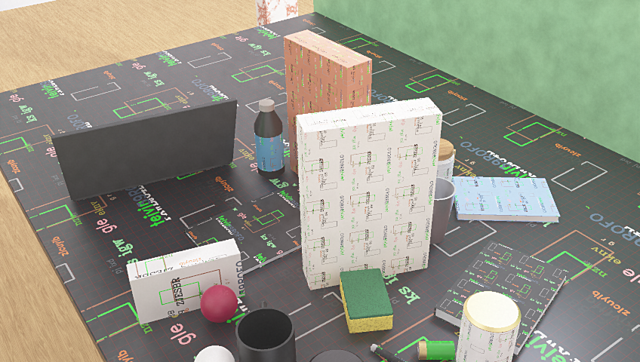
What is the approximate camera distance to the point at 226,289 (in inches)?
38.15

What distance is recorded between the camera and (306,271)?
1.050m

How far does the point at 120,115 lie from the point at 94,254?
0.526m

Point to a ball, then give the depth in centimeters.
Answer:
[219, 303], 95.2 centimeters

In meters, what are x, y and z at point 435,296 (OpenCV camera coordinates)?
(0.183, 0.184, 1.023)

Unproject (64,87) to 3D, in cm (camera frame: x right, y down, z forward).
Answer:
(-67.1, -24.7, 169.1)

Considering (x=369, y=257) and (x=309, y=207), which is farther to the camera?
(x=369, y=257)

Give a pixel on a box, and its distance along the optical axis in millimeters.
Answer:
[183,279], 968 millimeters

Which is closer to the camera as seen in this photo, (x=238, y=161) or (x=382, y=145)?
(x=382, y=145)

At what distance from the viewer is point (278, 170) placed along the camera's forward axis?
4.310ft

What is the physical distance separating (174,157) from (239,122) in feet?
0.924

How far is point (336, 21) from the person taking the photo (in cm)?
205.9

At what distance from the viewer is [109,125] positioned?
1115 millimetres

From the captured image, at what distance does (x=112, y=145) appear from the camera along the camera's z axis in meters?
1.159

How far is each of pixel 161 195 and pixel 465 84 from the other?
0.837m

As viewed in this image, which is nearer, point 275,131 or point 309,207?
point 309,207

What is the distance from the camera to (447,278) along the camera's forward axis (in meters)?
1.057

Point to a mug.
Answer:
(266, 335)

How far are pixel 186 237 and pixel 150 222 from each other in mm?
87

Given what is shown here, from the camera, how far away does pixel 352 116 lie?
2.990 feet

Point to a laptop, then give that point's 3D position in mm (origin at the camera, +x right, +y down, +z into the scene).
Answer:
(146,148), at (-325, -60, 1207)
